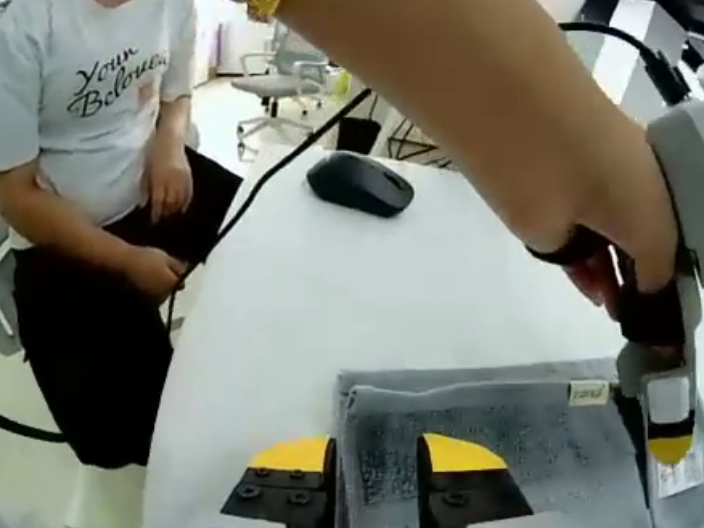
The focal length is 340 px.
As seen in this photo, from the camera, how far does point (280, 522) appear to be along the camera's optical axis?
5.8 cm

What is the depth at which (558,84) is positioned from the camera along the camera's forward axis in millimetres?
72

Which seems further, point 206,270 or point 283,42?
point 283,42

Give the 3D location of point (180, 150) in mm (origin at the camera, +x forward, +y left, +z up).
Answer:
(515, 300, 203)

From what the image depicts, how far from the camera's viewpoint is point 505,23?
0.07 meters

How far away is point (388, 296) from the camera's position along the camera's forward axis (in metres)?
0.23

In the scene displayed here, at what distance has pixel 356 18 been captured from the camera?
0.08 m

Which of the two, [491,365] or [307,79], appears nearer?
[491,365]

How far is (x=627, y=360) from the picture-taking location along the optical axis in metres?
0.12

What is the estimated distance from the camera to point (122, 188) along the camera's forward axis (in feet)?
1.50

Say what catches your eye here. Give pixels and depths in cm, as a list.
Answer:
- dark rounded computer mouse (352, 182): 29.3 cm

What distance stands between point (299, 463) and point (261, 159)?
33.2cm

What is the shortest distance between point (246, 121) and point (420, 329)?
8.467 feet

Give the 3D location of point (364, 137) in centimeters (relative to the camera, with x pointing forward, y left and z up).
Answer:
(194.8, -6.7, 77.0)

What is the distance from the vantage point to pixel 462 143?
0.10m

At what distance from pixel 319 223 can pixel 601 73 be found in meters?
5.14

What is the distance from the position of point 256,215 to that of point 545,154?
0.781 feet

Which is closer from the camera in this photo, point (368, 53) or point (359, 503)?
point (368, 53)
